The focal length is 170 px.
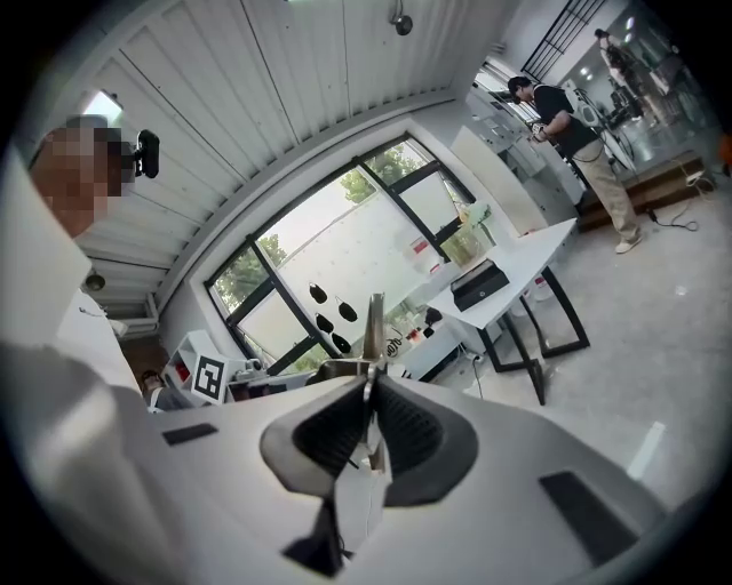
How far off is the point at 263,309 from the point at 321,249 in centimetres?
104.6

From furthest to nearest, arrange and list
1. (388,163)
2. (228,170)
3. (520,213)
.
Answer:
(388,163)
(520,213)
(228,170)

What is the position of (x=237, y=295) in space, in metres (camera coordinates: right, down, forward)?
(-1.764, 0.074, 1.943)

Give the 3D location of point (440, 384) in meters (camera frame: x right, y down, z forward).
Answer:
(0.659, 0.893, 1.436)

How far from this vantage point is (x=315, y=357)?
6.334ft

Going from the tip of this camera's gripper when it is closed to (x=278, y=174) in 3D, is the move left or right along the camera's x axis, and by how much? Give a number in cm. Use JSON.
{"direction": "left", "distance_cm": 102.2}

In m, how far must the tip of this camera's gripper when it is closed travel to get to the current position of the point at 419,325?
1.839

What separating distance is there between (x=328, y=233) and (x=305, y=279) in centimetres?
61.6

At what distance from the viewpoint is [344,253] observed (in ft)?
6.529

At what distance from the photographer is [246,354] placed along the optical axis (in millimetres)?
1809

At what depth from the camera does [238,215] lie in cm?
162.9

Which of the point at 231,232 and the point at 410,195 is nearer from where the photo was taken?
the point at 231,232

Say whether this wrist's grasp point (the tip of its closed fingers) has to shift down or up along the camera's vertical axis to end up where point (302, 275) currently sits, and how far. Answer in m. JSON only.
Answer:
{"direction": "up", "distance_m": 0.218}

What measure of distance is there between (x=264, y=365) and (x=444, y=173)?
11.669 ft

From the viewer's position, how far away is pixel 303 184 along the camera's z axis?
1.845m

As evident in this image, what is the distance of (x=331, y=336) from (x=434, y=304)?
1287mm

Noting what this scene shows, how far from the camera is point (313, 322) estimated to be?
6.232 ft

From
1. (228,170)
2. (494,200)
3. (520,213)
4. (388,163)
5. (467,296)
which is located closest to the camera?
(467,296)

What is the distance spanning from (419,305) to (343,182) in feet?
6.144

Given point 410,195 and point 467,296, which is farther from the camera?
point 410,195

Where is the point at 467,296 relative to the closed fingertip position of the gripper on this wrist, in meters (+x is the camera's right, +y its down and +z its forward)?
(0.408, -0.025, 0.555)

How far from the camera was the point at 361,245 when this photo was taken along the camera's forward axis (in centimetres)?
200.1

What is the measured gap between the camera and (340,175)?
2.009 meters

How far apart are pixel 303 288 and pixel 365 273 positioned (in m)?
0.751

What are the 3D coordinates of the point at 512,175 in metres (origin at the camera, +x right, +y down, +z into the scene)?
(1.493, -1.205, 1.296)

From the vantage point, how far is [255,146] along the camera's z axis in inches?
48.83
